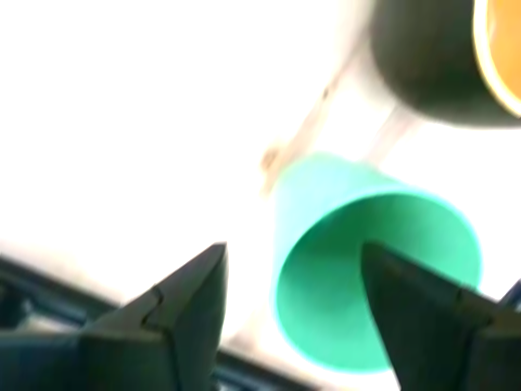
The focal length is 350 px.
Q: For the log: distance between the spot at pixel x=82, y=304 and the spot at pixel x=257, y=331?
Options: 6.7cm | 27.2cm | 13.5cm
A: 13.5cm
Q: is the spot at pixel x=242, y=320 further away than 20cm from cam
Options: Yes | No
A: Yes
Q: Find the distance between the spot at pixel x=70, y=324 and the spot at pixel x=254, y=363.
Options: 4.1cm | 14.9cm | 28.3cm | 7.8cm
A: 14.9cm
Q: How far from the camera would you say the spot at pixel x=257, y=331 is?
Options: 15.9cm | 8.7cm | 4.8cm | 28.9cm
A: 28.9cm
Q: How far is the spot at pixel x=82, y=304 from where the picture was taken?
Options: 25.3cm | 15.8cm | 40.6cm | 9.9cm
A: 25.3cm
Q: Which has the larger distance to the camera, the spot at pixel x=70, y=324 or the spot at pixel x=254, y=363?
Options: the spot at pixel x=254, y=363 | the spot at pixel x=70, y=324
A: the spot at pixel x=254, y=363
